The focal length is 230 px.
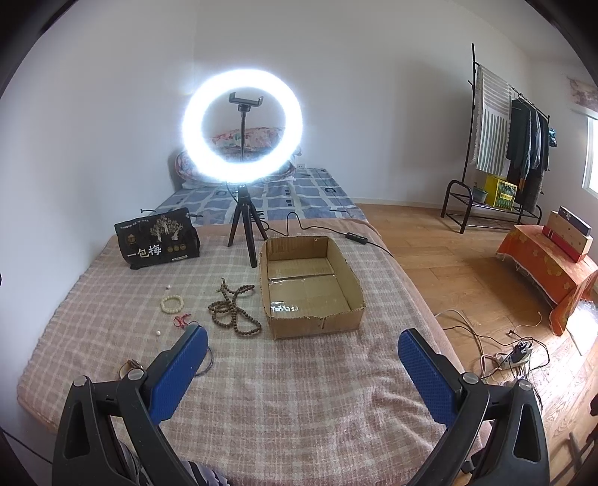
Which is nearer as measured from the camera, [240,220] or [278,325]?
[278,325]

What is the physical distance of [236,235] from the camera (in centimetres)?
70.4

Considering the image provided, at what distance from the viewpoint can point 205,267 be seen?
559mm

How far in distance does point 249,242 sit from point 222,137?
0.92 metres

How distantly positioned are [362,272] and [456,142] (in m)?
2.05

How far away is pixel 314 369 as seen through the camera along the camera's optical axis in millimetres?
333

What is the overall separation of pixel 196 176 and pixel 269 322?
1174mm

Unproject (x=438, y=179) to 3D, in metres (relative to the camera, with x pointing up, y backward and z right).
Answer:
(0.767, -1.818, 1.314)

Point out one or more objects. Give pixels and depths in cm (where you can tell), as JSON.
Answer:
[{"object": "clothes rack", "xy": [505, 150]}, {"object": "brown bead necklace", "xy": [234, 310]}, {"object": "empty cardboard box", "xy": [310, 288], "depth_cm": 49.1}]

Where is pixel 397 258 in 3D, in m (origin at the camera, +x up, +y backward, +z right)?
(0.006, -1.220, 0.549)

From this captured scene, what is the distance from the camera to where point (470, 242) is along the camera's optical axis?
1403 mm

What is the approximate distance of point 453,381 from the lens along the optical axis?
0.197 feet

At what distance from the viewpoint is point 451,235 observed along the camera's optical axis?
1.49m

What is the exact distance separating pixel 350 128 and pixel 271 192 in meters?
0.99

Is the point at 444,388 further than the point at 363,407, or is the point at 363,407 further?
the point at 363,407

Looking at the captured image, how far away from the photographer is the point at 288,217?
865 mm

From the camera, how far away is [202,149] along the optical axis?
0.43 m

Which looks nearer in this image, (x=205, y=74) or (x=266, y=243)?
(x=266, y=243)
